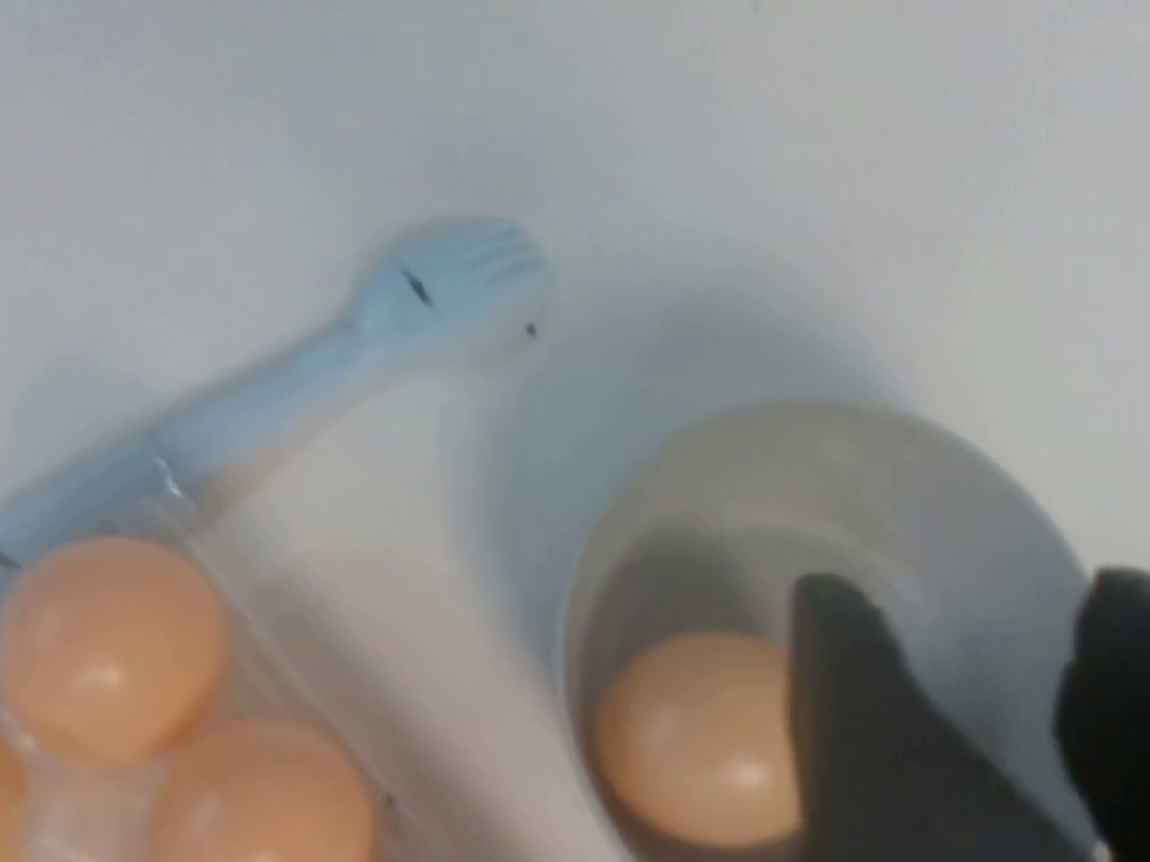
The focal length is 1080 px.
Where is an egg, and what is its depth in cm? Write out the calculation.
Pixel: (114, 627)
Endpoints: (114, 537), (114, 760)
Size in the image = 760 - 537 = 223 px
Actual size ≈ 4.5 cm
Depth = focal length · actual size / size in the image = 1080 · 4.5 / 223 = 21.8 cm
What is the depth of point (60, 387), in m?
0.286
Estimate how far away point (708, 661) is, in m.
0.251
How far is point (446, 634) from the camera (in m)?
0.273
